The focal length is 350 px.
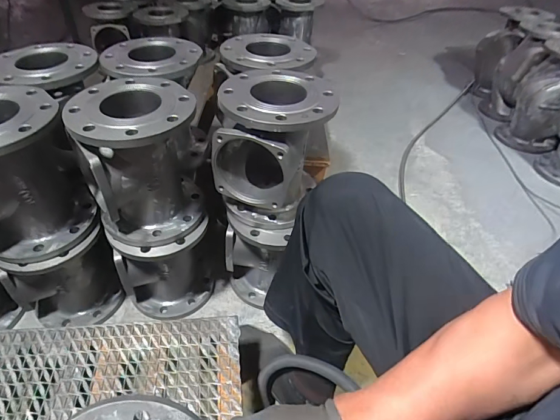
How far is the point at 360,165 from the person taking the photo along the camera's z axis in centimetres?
138.6

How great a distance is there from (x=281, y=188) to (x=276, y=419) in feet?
1.370

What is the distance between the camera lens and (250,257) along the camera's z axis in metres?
0.831

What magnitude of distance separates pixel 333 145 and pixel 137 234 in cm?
95.3

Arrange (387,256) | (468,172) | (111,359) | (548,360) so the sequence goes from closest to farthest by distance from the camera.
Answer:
1. (548,360)
2. (387,256)
3. (111,359)
4. (468,172)

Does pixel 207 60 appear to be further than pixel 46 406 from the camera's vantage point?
Yes

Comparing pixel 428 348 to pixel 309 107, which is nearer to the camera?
pixel 428 348

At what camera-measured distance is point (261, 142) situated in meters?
0.600

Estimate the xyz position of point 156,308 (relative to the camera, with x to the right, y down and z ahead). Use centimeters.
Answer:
(-30.2, 23.9, 83.1)

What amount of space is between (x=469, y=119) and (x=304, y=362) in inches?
59.30

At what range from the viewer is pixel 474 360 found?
1.124 feet

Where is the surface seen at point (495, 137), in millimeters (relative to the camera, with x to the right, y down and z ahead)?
(892, -303, 1569)

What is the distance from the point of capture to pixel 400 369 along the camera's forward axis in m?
0.376

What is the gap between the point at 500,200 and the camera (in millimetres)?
1250

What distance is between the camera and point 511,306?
13.66 inches

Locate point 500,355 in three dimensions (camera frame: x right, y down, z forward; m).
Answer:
(0.196, 0.131, 0.339)

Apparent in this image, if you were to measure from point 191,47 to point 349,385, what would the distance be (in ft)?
2.434

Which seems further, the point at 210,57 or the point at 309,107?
the point at 210,57

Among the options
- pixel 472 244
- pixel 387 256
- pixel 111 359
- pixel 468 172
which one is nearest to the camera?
pixel 387 256

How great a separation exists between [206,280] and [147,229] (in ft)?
0.886

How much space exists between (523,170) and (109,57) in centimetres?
144.5

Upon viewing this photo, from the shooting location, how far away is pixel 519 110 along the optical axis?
1446 mm

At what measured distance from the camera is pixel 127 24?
1339 millimetres
